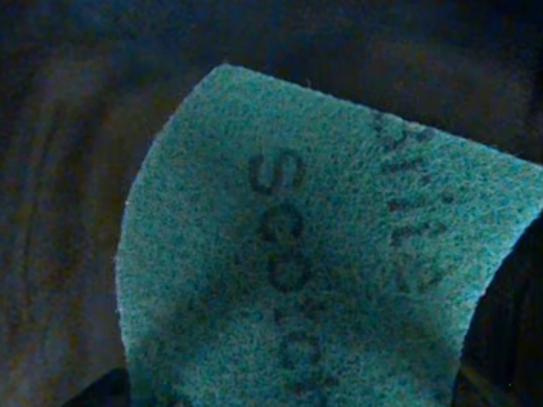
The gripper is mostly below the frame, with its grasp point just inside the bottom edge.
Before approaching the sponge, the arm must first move 0.007 m to the right and 0.032 m up.
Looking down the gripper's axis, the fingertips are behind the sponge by 0.011 m.
